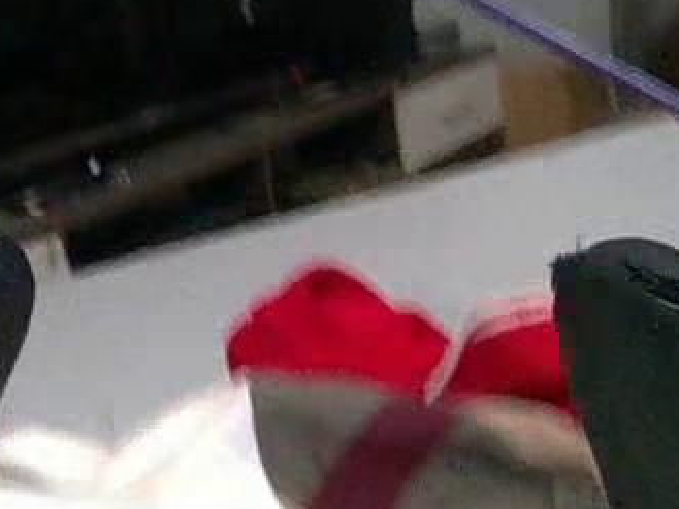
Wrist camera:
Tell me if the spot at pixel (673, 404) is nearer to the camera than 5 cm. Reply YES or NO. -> NO
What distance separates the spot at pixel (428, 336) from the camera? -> 33.9 cm
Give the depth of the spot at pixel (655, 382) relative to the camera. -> 8.5 cm
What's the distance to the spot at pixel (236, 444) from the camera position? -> 19.3 cm
